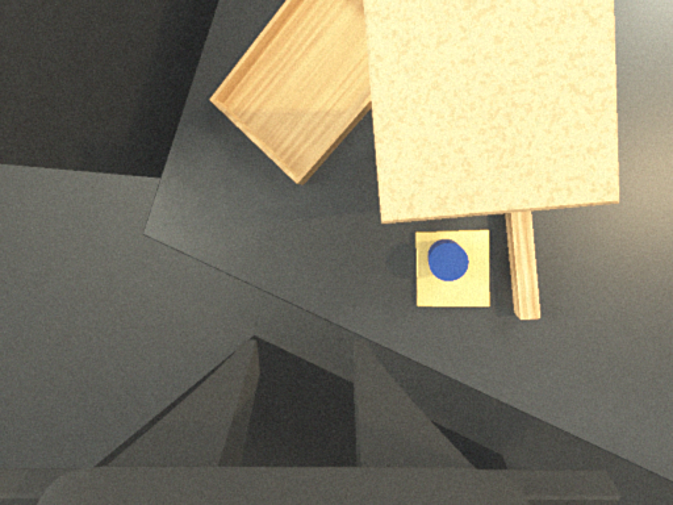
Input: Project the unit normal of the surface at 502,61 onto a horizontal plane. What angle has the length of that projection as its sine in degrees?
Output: 0 deg
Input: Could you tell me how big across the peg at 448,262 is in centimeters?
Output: 3cm
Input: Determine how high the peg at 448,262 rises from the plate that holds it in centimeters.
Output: 4cm
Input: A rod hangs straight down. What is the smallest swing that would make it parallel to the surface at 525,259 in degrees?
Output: 90 deg
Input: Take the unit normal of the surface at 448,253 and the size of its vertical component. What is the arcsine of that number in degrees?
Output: 90 deg
